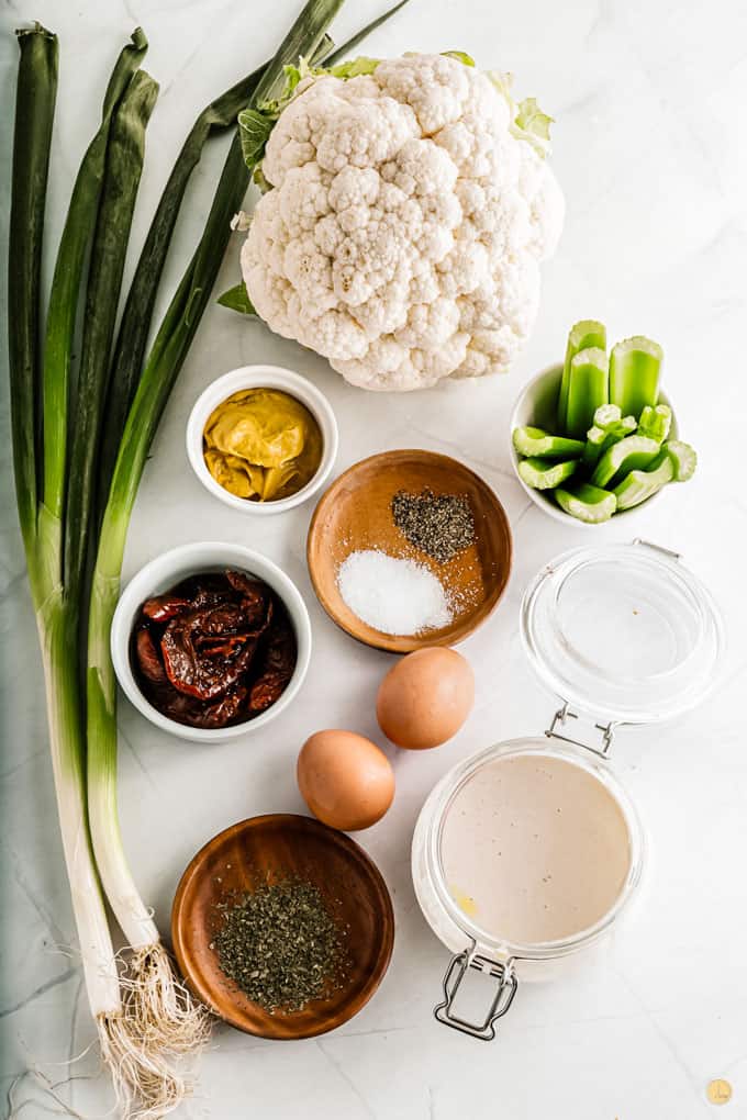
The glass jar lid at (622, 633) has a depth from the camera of 72.9 cm.
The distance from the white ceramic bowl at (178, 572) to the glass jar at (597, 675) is 20.4 cm.
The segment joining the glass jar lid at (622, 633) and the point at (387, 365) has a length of 16.4 cm.
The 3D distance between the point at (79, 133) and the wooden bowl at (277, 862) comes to 37.2 cm.
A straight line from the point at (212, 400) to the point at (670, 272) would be 23.8 cm long.
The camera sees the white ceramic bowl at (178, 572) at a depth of 74.9 cm.
